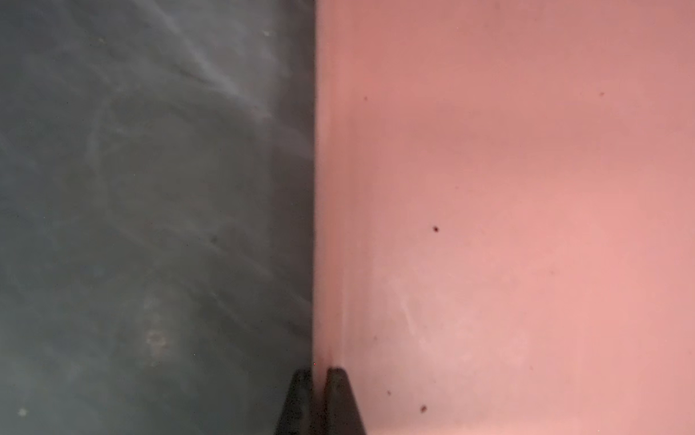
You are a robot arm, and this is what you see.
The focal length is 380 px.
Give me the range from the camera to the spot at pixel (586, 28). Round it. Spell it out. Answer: Three inches
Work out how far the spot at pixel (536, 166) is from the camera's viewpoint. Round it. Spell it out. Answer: Four inches
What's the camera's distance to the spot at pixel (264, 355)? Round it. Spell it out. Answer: Four inches
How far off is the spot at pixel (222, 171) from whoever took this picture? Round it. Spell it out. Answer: Three inches
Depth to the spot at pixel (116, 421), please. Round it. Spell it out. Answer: Four inches
